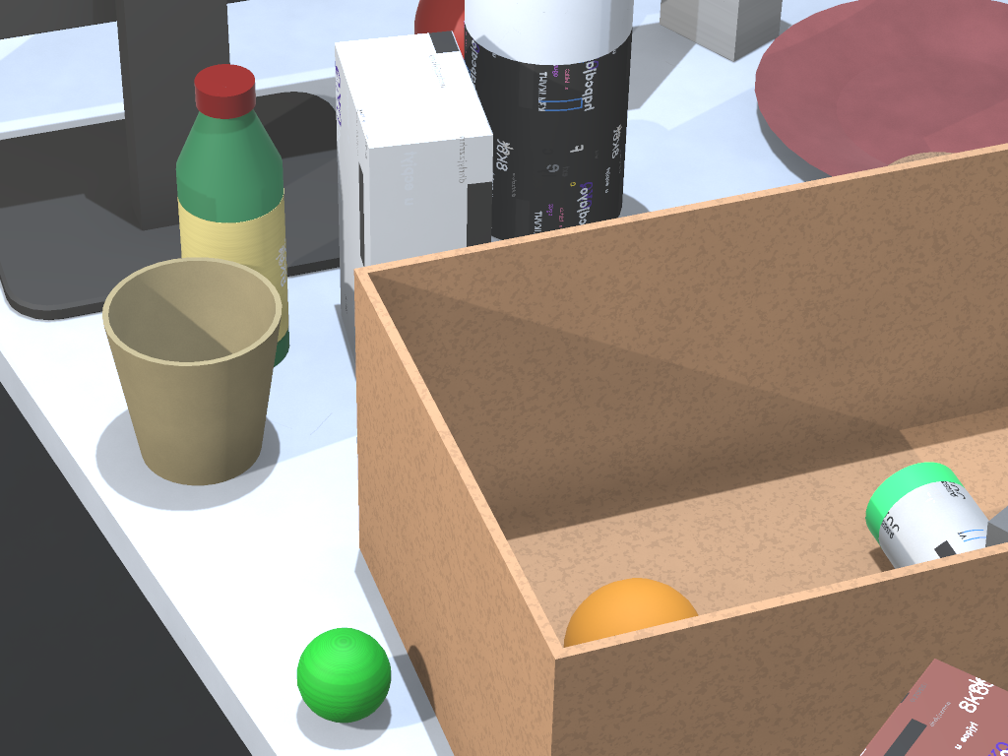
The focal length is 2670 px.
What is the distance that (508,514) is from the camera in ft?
4.33

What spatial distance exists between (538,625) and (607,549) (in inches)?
11.15

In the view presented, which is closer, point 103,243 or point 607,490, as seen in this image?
point 607,490

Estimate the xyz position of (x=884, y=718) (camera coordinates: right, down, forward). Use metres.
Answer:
(0.157, 0.140, 1.099)

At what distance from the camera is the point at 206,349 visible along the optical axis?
53.72 inches

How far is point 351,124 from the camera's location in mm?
1316

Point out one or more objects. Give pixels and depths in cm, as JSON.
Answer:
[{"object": "ball", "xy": [344, 675], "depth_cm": 118.6}, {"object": "cup", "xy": [200, 399], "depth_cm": 129.1}]

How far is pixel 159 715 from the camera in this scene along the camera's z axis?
2291 mm

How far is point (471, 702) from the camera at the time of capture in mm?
1149

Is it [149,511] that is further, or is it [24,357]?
[24,357]

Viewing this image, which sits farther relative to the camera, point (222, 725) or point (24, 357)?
point (222, 725)

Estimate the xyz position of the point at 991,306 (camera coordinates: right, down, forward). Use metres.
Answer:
(0.246, -0.036, 1.345)

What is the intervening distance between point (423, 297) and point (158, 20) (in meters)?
0.29

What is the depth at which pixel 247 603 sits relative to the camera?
1.27 m

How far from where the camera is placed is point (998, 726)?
1.00 m

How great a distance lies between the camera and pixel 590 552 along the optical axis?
1.30 meters

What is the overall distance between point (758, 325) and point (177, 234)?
0.36 m

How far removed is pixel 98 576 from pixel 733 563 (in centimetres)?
97.1
